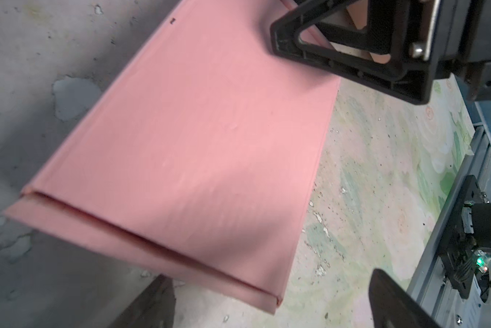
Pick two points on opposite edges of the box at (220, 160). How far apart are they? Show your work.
Physical span: about 10.1 cm
Endpoints: (118, 75), (302, 228)
Apparent span = sqrt((302 - 118)^2 + (228 - 75)^2) = 239 px
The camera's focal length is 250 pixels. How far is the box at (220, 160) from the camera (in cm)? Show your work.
Depth = focal length * physical span / apparent span = 250 * 10.1 / 239 = 10.6 cm
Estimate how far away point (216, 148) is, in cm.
10.8
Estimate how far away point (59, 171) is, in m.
0.074
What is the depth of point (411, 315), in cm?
6.8
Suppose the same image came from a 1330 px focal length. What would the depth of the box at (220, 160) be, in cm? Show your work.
Depth = focal length * physical span / apparent span = 1330 * 10.1 / 239 = 56.2 cm
